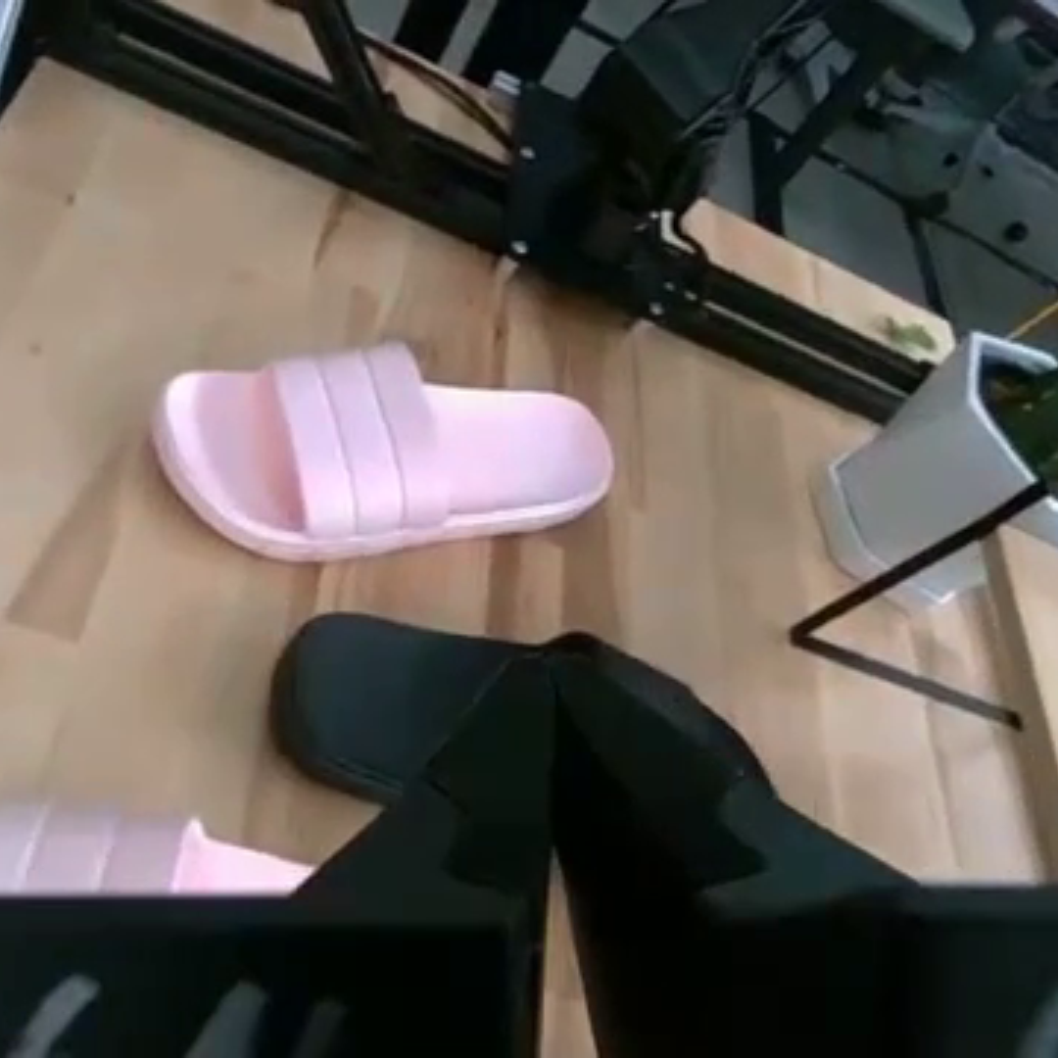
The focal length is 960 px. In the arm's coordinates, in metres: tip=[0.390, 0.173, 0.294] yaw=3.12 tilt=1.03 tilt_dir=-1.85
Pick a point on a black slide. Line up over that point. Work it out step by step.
Black slide: pixel (380, 680)
Where the gripper would land: (163, 1036)
Gap right in the picture ~ 0.063 m
Gap up in the picture ~ 0.139 m
Picture right, in the arm's axes = (cos(yaw), sin(yaw)) = (cos(3.12), sin(3.12)) = (-1.000, 0.022)
Picture up, in the arm's axes = (-sin(yaw), cos(yaw)) = (-0.022, -1.000)
Move = gap right * picture right + gap up * picture up = 0.063 * (-1.000, 0.022) + 0.139 * (-0.022, -1.000) = (-0.066, -0.138) m
New position = tip + move = (0.390, 0.173) + (-0.066, -0.138) = (0.324, 0.035) m
Length of the move = sqrt((-0.066)**2 + (-0.138)**2) = 0.153 m
Lined up before the move (within 0.02 m)? 0.153 >= 0.02, so no
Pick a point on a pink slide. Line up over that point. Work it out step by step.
Pink slide: pixel (342, 459)
Where the gripper would land: (163, 1036)
Gap right in the picture ~ 0.031 m
Gap up in the picture ~ 0.234 m
Picture right, in the arm's axes = (cos(yaw), sin(yaw)) = (cos(3.12), sin(3.12)) = (-1.000, 0.022)
Picture up, in the arm's axes = (-sin(yaw), cos(yaw)) = (-0.022, -1.000)
Move = gap right * picture right + gap up * picture up = 0.031 * (-1.000, 0.022) + 0.234 * (-0.022, -1.000) = (-0.036, -0.233) m
New position = tip + move = (0.390, 0.173) + (-0.036, -0.233) = (0.354, -0.060) m
Length of the move = sqrt((-0.036)**2 + (-0.233)**2) = 0.236 m
Lined up before the move (within 0.02 m)? 0.236 >= 0.02, so no
